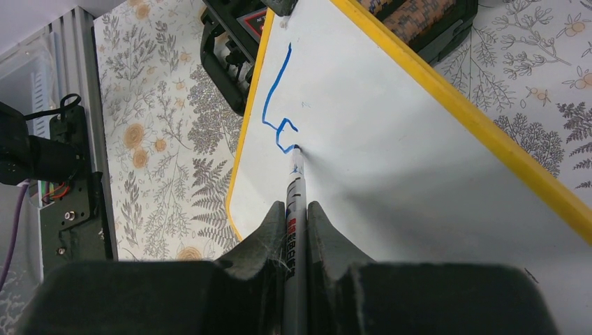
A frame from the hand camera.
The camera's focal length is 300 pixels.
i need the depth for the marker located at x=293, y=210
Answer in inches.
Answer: 4.9 in
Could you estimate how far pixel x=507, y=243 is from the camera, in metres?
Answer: 0.105 m
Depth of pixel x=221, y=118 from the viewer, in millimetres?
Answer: 412 mm
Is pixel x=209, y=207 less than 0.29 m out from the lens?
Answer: nope
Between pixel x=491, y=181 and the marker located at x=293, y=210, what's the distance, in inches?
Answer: 2.9 in
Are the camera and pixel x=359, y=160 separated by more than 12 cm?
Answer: yep
